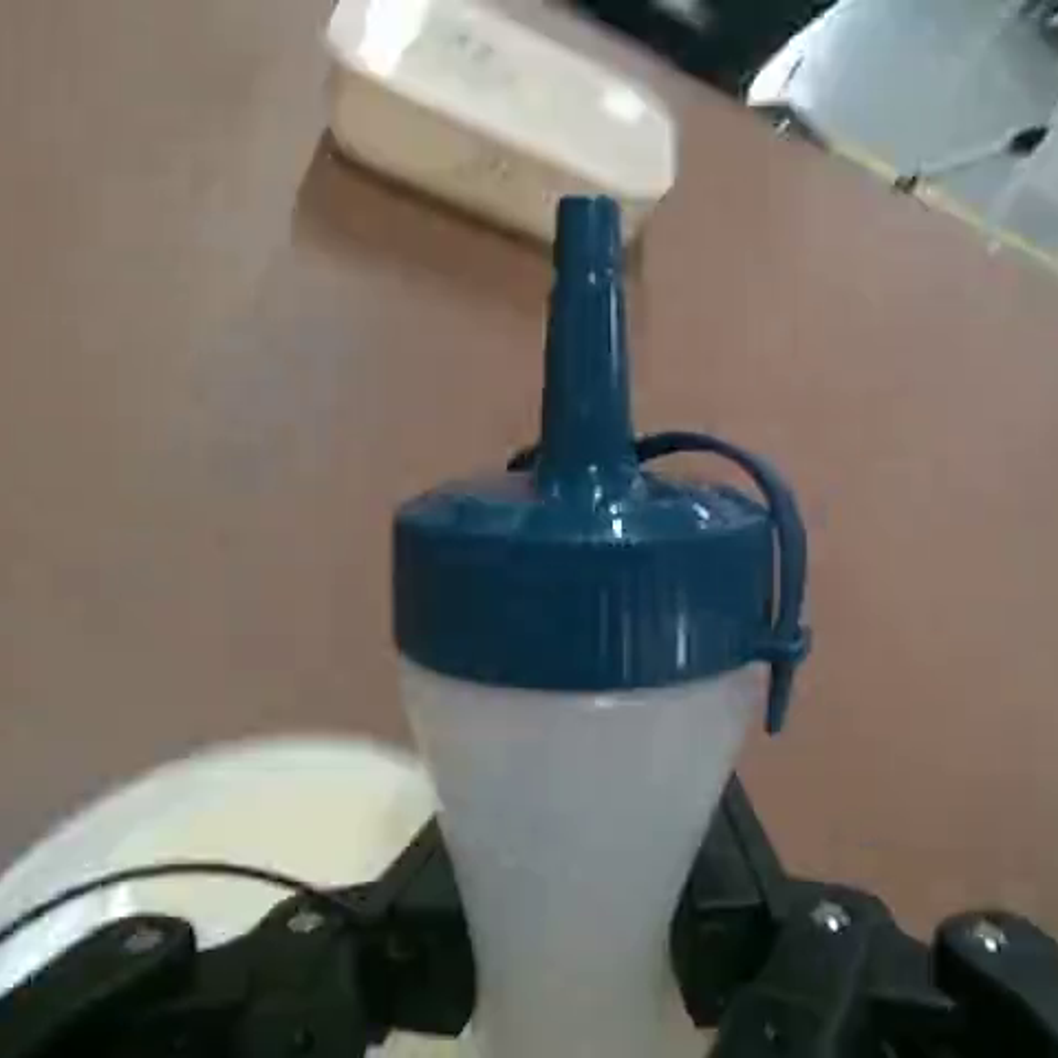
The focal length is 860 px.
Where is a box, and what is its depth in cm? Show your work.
Pixel: (499, 115)
Opposite edges: (328, 42), (666, 192)
Apparent size = √((666 − 328)² + (192 − 42)²) = 370 px
True size ≈ 18.8 cm
Distance from the camera = focal length × true size ÷ apparent size = 860 × 18.8 ÷ 370 = 43.7 cm
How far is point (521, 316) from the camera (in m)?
0.47
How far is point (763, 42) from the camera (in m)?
1.19
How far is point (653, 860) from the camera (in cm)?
10.9
